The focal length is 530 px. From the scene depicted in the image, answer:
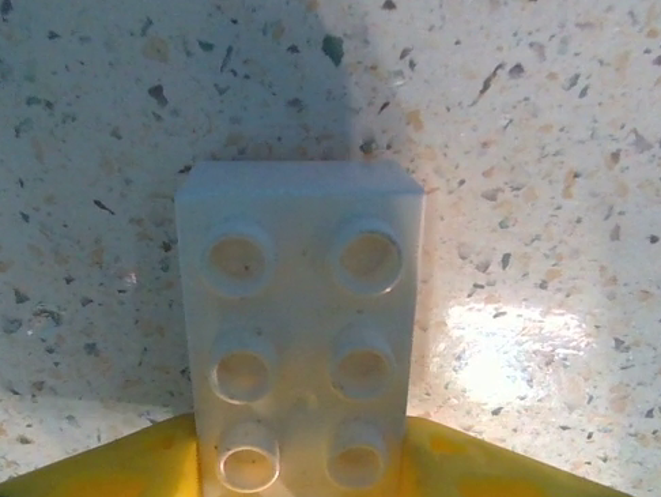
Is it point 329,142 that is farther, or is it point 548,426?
point 548,426

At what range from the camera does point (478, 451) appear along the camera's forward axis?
0.253ft

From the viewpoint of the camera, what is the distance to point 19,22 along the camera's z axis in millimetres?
75

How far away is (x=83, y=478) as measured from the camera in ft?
0.221

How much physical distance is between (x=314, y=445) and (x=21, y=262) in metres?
0.059

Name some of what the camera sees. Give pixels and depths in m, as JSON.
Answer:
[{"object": "white two-by-four plastic brick", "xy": [299, 335], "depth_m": 0.076}, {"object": "speckled table", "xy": [22, 131], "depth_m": 0.081}]

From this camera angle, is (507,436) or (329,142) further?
(507,436)

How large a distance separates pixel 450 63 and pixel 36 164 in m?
0.068

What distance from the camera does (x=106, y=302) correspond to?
0.092 m

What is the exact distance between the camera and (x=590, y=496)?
0.216 ft

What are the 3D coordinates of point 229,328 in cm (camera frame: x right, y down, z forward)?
(-1.4, 1.1, 7.5)

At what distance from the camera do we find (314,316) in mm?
75

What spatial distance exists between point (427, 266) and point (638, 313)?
0.134ft

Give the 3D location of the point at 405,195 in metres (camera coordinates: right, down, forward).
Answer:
(0.010, -0.007, 0.071)

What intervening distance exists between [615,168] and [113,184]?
0.083 metres

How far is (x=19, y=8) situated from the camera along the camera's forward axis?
0.075 meters

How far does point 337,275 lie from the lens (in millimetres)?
71
